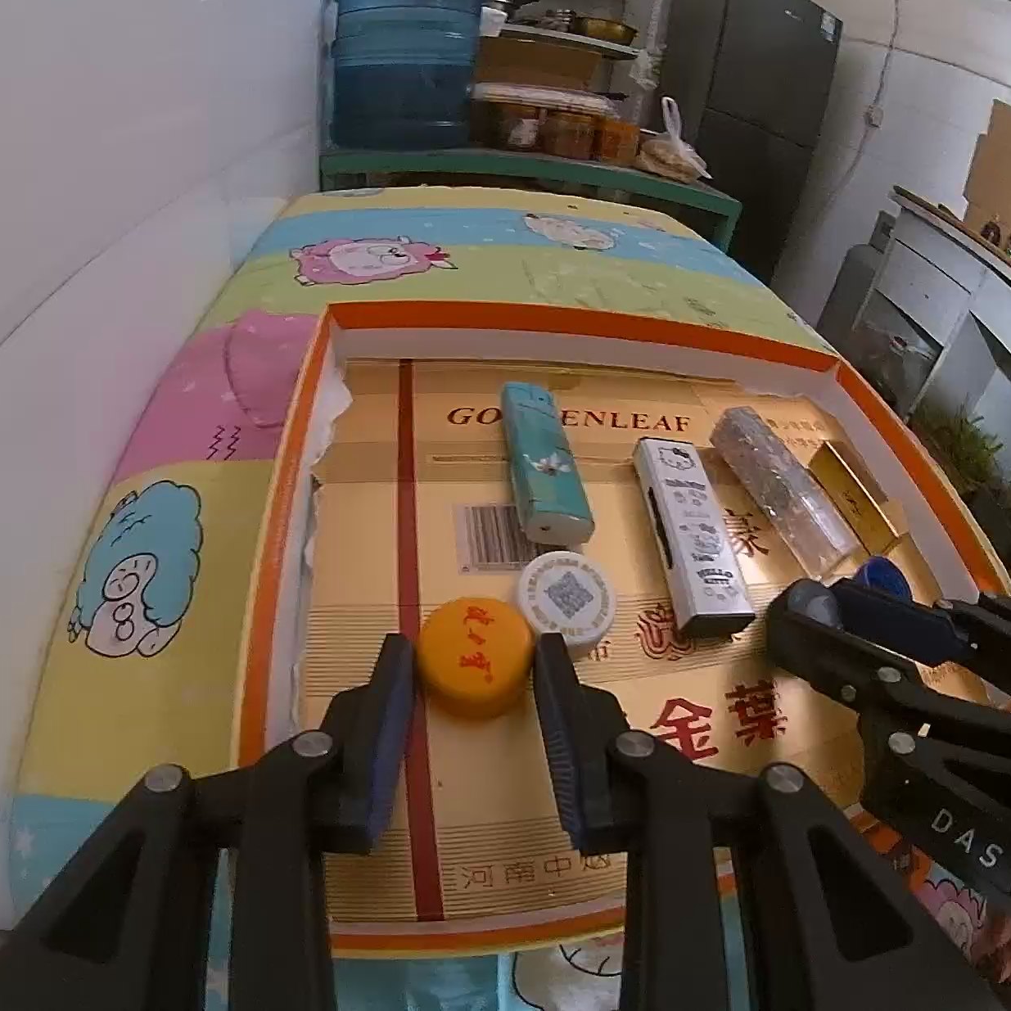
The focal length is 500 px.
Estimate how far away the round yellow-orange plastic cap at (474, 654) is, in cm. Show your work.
Actual span ≈ 3.1 cm
Endpoints: (474, 598), (474, 717)
Span in pixels = 717 - 598 = 119 px
Distance = focal length × actual span / span in pixels = 500 × 3.1 / 119 = 13.0 cm
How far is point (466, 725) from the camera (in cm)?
12.3
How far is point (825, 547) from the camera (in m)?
0.155
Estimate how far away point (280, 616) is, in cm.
12.2
